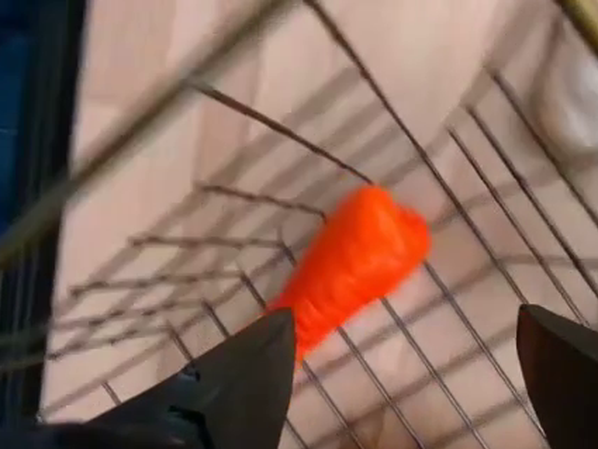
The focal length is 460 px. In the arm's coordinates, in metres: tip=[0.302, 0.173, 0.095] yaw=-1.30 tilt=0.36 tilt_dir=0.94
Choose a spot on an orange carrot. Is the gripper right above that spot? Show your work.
Orange carrot: pixel (352, 268)
Spot straight below the gripper: (433, 279)
Offset right in the image ≈ -0.027 m
Offset up in the image ≈ 0.008 m
Image right, in the arm's axes = (cos(yaw), sin(yaw)) = (cos(-1.30), sin(-1.30)) = (0.267, -0.964)
Image up, in the arm's axes = (-sin(yaw), cos(yaw)) = (0.964, 0.267)
Move = offset right × image right + offset up × image up = -0.027 × (0.267, -0.964) + 0.008 × (0.964, 0.267) = (0.001, 0.028) m
New position = tip + move = (0.302, 0.173) + (0.001, 0.028) = (0.303, 0.201) m
Distance to move = √(0.001² + 0.028²) = 0.028 m
Lined up (within 0.02 m)? 0.028 ≥ 0.02, so no
